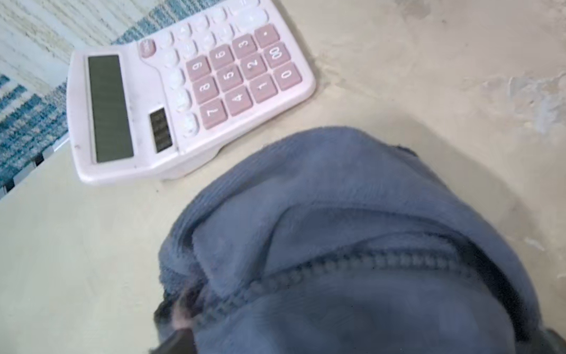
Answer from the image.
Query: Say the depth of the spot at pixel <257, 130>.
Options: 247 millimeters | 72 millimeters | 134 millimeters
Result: 247 millimeters
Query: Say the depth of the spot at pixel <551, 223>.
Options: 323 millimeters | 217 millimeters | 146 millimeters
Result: 146 millimeters
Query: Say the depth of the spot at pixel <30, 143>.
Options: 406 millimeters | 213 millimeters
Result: 406 millimeters
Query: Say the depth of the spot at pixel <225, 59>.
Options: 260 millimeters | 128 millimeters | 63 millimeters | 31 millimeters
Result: 260 millimeters
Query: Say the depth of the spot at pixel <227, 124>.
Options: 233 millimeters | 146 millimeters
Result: 233 millimeters
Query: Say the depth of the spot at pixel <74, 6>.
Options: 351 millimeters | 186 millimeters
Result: 351 millimeters
